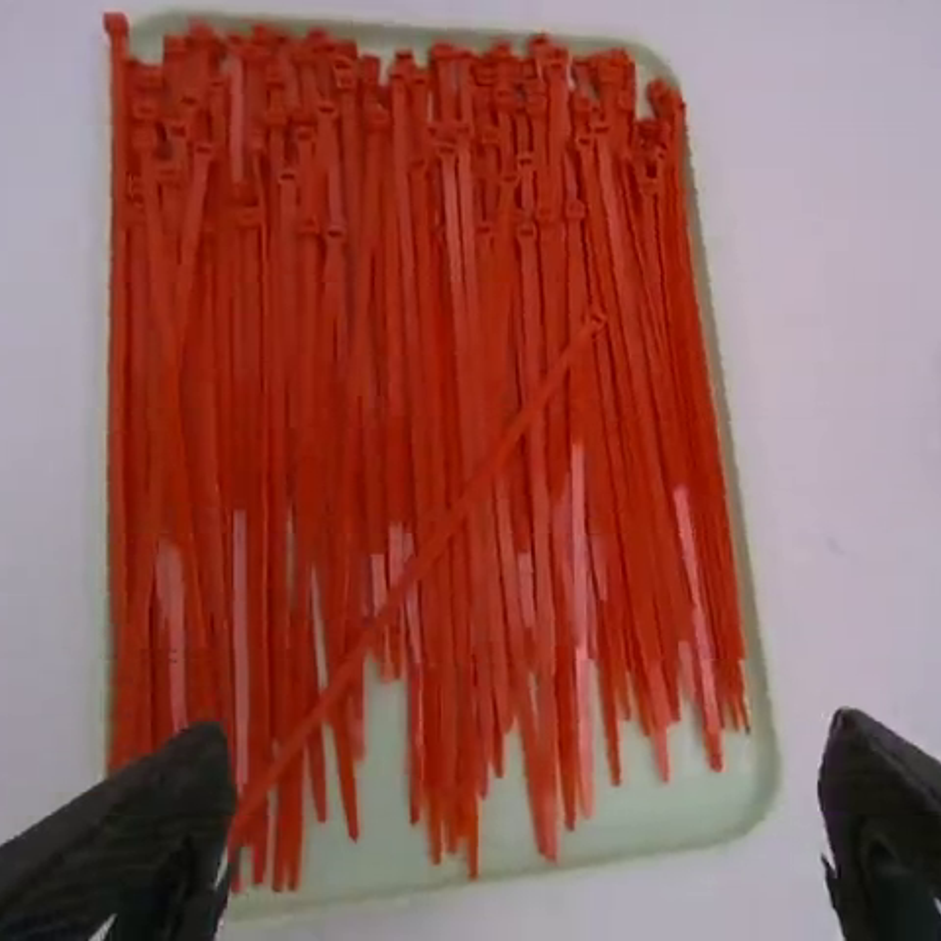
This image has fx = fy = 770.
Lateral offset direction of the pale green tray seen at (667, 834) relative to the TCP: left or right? Right.
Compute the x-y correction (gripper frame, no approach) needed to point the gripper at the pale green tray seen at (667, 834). 5.8 centimeters to the right; 19.9 centimeters down.
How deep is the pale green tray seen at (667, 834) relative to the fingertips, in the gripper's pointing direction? Roughly 14.8 centimeters.
